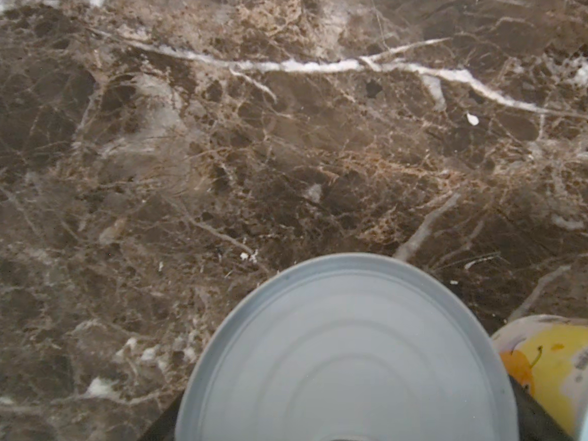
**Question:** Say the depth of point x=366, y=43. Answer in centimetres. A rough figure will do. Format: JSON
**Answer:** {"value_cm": 16}

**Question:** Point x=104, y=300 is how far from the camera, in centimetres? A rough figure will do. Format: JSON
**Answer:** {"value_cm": 15}

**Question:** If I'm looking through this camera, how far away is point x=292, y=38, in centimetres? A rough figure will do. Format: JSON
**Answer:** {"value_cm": 17}

